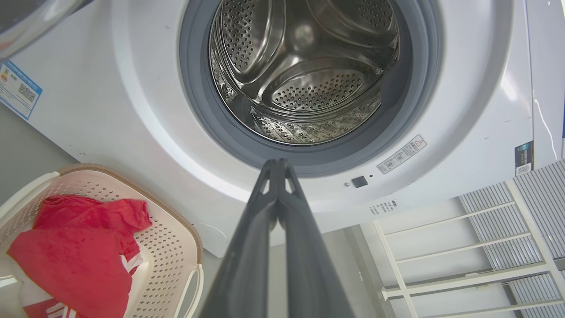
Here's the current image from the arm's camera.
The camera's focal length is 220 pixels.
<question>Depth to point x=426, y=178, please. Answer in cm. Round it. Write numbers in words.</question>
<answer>thirty-five centimetres</answer>
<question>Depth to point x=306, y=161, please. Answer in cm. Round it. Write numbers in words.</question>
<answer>forty centimetres</answer>
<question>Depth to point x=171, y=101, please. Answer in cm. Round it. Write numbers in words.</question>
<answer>thirty-four centimetres</answer>
